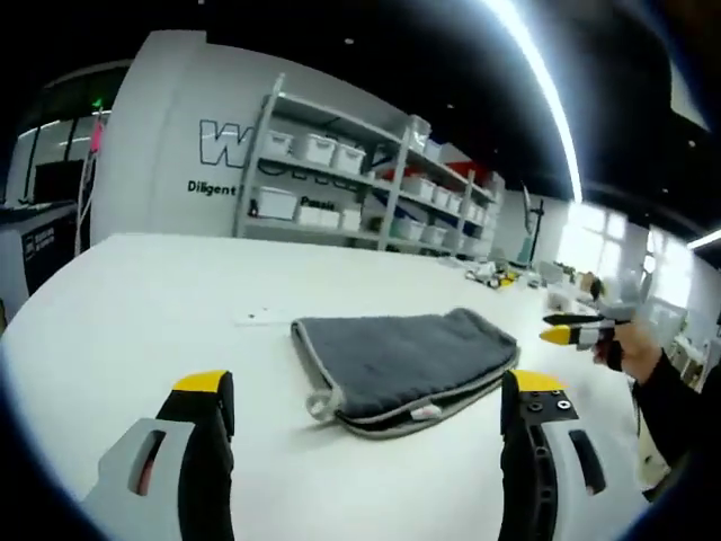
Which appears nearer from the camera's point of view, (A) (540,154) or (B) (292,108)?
(B) (292,108)

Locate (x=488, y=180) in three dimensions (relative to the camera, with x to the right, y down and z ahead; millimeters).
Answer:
(2566, -1834, 4240)

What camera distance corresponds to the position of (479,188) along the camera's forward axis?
3497mm

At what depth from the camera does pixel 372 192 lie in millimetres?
3093

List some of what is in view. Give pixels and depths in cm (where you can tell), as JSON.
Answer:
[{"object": "folded dark grey towel", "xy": [406, 361], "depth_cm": 26.1}, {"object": "dark counter", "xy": [34, 242]}, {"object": "white table", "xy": [147, 304]}]

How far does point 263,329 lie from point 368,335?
0.151 metres

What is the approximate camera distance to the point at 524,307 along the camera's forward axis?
0.761 metres

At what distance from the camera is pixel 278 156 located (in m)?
1.767

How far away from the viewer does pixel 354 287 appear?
0.584 m

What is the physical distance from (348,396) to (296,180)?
2693 millimetres

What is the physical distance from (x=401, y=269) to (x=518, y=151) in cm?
415.1

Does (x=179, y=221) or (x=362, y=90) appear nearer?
(x=179, y=221)

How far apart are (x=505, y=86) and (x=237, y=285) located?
10.473ft

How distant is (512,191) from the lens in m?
5.021

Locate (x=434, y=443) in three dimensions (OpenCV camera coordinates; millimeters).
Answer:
(68, 168, 179)

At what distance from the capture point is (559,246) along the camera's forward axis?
4.182 meters

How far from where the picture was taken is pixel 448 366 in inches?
10.47

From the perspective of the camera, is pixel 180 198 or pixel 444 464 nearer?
pixel 444 464
